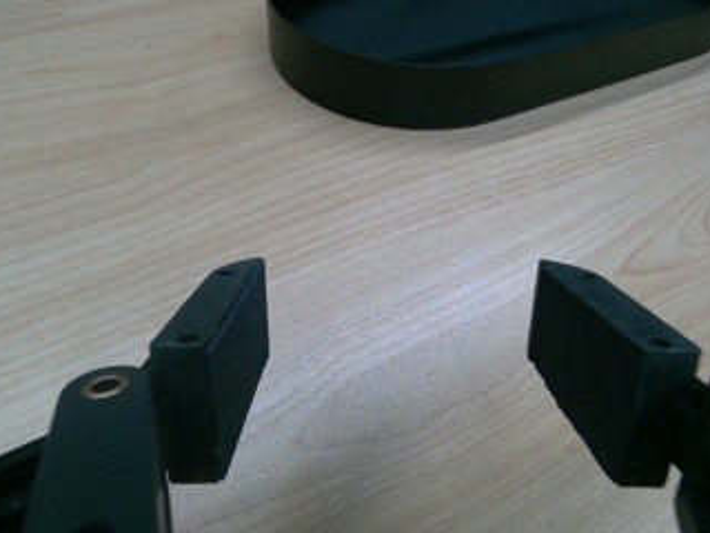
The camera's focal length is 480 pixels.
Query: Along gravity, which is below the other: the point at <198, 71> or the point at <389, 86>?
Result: The point at <198, 71>.
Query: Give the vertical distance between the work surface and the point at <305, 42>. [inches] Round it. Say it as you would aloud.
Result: One inch.
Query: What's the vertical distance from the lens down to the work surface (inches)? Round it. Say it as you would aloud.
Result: Five inches.
